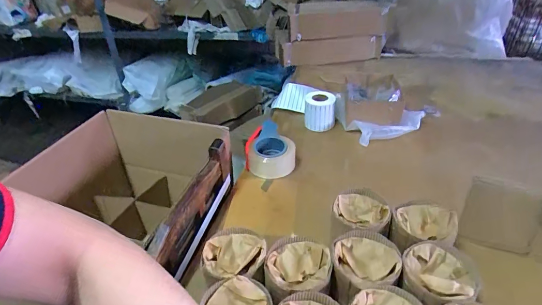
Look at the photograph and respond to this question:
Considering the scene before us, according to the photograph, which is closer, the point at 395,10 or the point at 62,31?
the point at 395,10

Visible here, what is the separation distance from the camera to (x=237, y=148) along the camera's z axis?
1.611 m

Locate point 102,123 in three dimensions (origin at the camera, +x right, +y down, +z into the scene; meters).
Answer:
(-0.434, -0.074, 0.868)

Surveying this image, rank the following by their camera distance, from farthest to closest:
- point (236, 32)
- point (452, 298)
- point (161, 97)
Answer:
1. point (161, 97)
2. point (236, 32)
3. point (452, 298)

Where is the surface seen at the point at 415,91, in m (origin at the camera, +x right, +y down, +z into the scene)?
(0.448, -0.191, 1.052)

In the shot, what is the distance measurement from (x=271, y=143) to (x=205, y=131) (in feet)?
0.528

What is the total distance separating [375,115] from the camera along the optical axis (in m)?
0.976

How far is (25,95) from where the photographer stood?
235.7cm

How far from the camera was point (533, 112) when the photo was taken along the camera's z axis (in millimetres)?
847

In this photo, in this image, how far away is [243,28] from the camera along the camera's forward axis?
5.294ft

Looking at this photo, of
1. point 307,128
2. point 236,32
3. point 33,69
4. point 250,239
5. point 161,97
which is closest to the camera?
point 250,239

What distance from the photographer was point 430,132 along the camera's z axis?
0.885m

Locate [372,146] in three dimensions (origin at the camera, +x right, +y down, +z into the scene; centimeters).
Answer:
(26.7, -1.6, 89.1)

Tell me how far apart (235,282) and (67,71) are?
2217 mm

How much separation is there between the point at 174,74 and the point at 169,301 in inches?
73.50

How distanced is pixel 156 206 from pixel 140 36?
153.4cm

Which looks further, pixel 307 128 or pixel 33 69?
pixel 33 69

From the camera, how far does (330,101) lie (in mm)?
908

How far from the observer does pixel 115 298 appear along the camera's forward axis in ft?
0.871

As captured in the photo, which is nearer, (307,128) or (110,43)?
(307,128)

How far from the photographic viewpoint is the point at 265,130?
0.861m

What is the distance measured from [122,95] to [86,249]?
6.695ft

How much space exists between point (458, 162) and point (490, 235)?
31.9 centimetres
